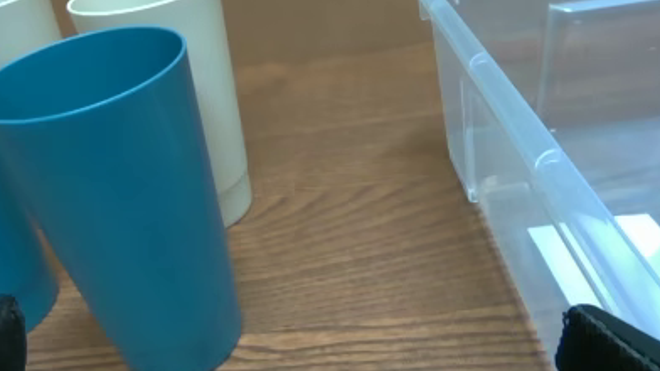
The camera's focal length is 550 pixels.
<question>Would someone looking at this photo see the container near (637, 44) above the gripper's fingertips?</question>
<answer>yes</answer>
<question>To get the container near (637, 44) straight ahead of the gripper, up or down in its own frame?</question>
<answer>down</answer>
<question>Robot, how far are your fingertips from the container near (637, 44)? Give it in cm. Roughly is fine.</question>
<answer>37</answer>
